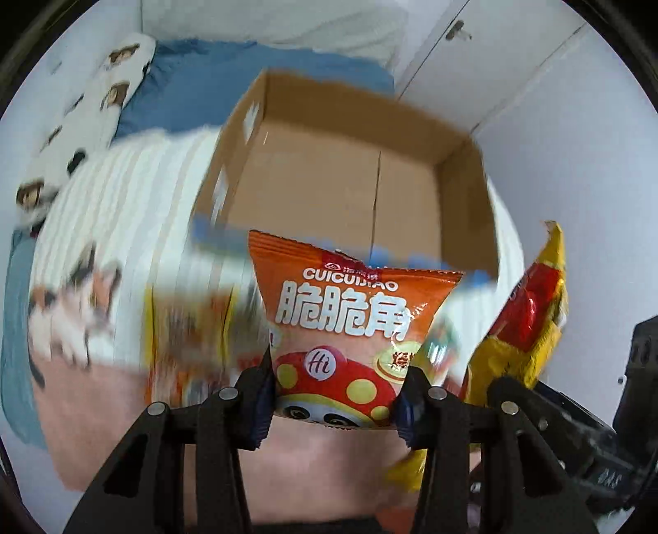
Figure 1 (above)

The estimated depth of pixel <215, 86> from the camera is 70.3 cm.
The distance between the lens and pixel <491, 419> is 6.2 cm.
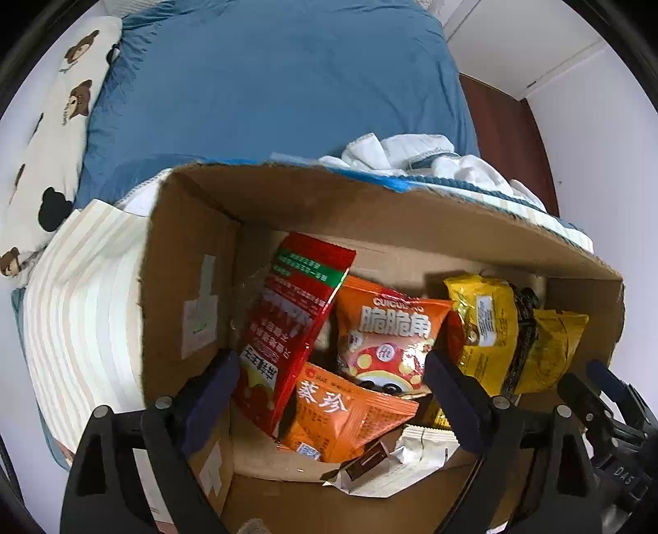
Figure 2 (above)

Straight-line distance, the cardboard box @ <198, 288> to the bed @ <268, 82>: 58.8 cm.
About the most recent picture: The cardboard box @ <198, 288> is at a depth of 11.9 cm.
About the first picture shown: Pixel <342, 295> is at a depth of 8.2 cm.
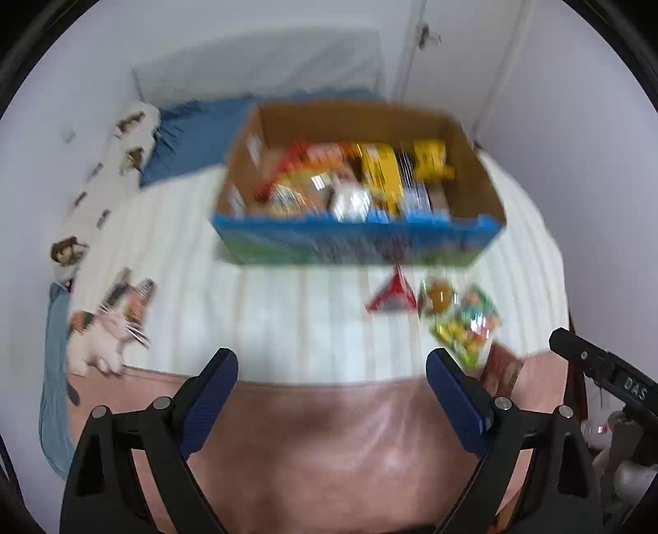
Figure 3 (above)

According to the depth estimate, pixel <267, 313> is 29.8 cm from the camera.
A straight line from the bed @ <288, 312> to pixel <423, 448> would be 23.9 cm long.
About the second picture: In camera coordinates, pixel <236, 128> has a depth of 45.5 cm.
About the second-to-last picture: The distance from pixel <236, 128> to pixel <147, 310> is 53.2 cm.
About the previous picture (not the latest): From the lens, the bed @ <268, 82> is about 45.6 cm away.
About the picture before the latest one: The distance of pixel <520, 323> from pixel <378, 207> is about 15.9 cm.
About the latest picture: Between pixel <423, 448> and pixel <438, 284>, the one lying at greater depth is pixel <438, 284>.
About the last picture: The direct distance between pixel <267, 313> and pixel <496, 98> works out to 230.1 cm.
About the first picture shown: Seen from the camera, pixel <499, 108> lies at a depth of 135.0 cm.
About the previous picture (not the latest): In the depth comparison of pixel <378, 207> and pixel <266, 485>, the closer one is pixel <378, 207>.
